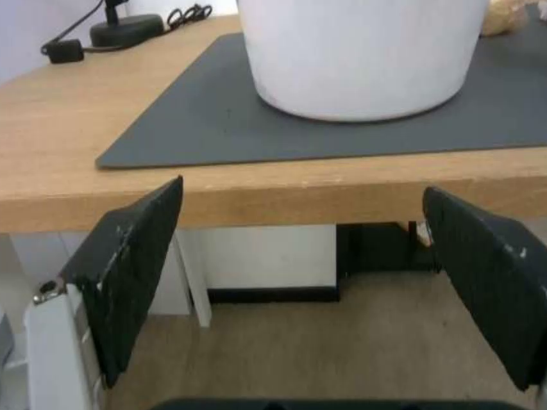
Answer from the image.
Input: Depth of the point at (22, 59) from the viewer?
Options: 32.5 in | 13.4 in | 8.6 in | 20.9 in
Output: 32.5 in
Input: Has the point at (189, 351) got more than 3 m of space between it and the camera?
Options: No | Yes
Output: No
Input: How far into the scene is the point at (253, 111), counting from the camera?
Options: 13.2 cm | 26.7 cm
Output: 26.7 cm
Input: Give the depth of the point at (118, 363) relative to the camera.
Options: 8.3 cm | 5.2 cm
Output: 8.3 cm
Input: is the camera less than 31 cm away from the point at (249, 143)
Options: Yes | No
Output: Yes
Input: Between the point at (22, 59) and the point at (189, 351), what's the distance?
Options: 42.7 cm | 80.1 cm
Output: 80.1 cm
